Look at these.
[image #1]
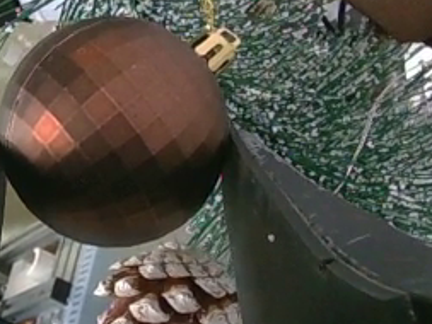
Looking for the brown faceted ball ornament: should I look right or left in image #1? left
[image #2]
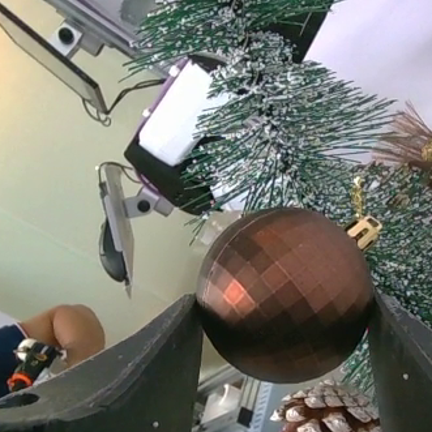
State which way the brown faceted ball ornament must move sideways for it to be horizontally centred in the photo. left
